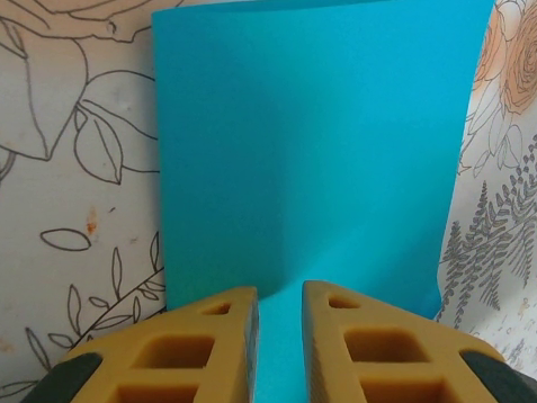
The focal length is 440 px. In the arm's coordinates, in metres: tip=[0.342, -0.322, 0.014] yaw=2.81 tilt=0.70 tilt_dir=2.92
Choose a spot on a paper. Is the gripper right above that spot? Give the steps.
Paper: at (311, 114)
Spot straight below the gripper: (271, 298)
Offset right in the image ≈ 0.010 m
Offset up in the image ≈ 0.039 m
Image right, in the arm's axes = (cos(yaw), sin(yaw)) = (cos(2.81), sin(2.81)) = (-0.946, 0.326)
Image up, in the arm's axes = (-sin(yaw), cos(yaw)) = (-0.326, -0.946)
Move = offset right · image right + offset up · image up = 0.010 · (-0.946, 0.326) + 0.039 · (-0.326, -0.946) = (-0.022, -0.034) m
Goal = tip + move = (0.342, -0.322) + (-0.022, -0.034) = (0.320, -0.356) m
Length of the move = √((-0.022)² + (-0.034)²) = 0.040 m
Lined up (within 0.02 m)? 0.040 ≥ 0.02, so no
